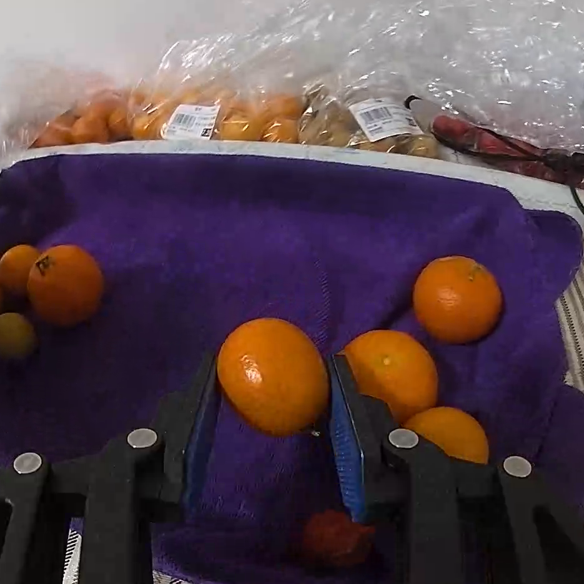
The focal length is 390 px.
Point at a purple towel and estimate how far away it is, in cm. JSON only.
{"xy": [203, 245], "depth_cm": 22.1}
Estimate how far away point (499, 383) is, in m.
0.129
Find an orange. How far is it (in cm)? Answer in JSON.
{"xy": [270, 368], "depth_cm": 10.1}
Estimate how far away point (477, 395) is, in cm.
13.4
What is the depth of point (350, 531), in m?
0.093
